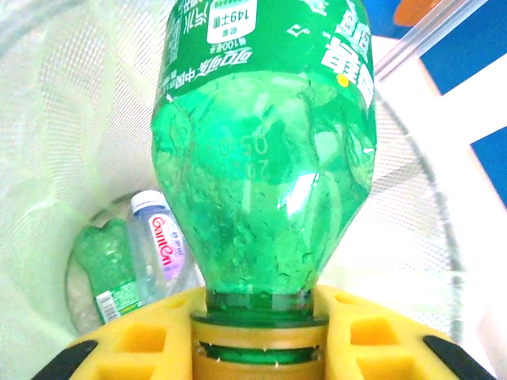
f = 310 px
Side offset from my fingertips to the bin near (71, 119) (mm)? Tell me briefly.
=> Just about 108 millimeters to the left.
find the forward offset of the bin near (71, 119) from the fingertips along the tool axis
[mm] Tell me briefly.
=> Approximately 109 millimeters.
